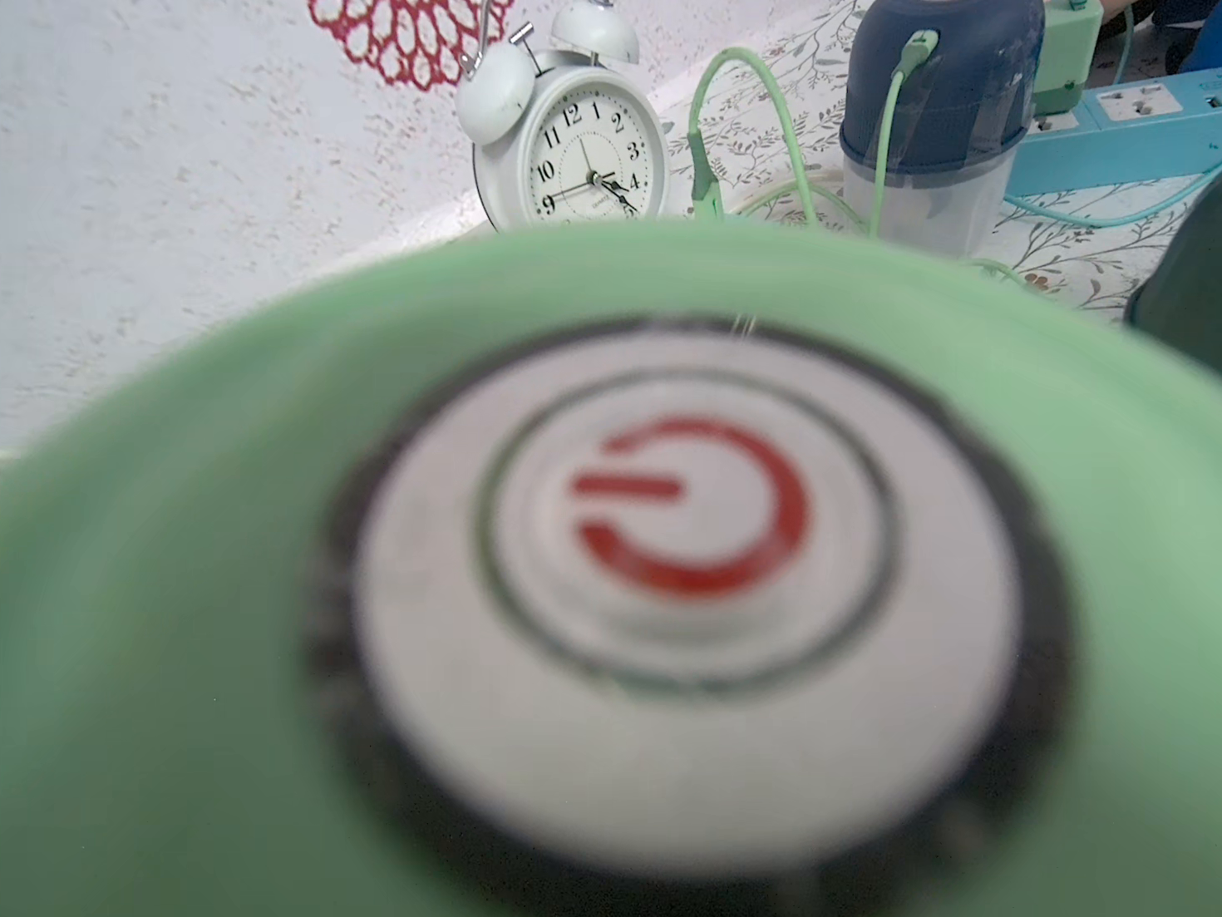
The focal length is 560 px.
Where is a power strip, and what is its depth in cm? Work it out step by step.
Location: (1143, 130)
Edge pixels: (1154, 79), (1170, 175)
Size in the image = √((1170 - 1154)² + (175 - 79)²) = 97 px
Real size ≈ 5.6 cm
Distance from the camera = focal length · real size / size in the image = 560 · 5.6 / 97 = 32.3 cm
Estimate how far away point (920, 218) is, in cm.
28.7
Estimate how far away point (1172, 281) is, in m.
0.17
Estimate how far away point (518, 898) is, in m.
0.07
